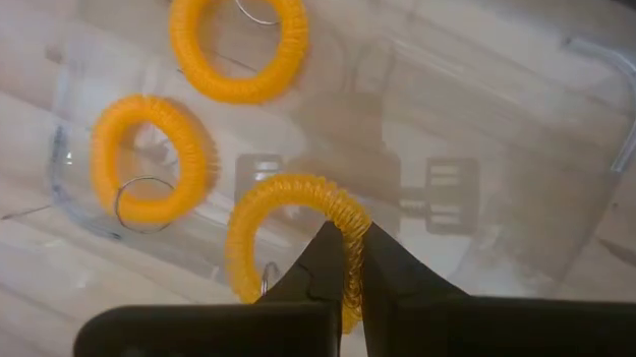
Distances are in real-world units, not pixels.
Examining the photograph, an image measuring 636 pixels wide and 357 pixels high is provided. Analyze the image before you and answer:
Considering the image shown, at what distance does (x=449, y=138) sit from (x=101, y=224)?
0.160m

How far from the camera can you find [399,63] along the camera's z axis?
13.1 centimetres

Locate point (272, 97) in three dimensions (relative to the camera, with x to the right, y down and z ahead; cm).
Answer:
(-1.9, -3.3, 13.5)

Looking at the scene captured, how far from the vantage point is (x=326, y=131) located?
137mm

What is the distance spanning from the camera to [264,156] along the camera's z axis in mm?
140

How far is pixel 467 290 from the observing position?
0.145 m

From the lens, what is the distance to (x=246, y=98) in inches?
5.13

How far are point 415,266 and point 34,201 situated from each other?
0.575 ft

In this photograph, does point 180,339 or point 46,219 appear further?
point 46,219

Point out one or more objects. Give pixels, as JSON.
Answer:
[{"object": "orange spring keychain", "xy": [285, 202]}]

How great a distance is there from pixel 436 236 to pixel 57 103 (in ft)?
0.579

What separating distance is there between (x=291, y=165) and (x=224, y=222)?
0.040m

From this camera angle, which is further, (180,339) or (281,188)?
(281,188)

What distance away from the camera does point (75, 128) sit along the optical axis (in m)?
0.145

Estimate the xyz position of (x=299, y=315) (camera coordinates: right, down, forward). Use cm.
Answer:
(-0.2, 1.4, 3.5)

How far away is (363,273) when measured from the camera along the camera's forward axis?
82 mm

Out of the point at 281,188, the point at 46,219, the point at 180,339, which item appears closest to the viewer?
the point at 180,339

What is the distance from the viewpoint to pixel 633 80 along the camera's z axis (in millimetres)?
126
